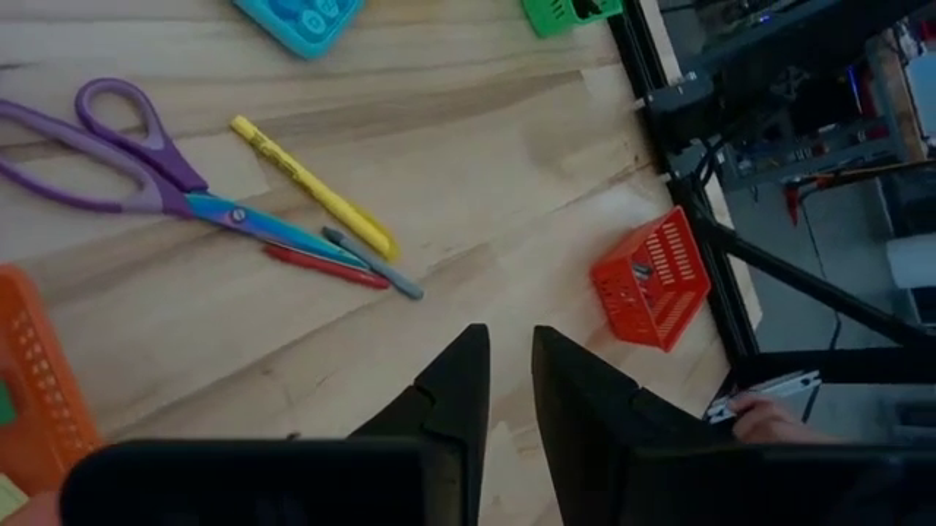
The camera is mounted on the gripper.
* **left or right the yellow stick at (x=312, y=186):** Left
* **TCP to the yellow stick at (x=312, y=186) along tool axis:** 217mm
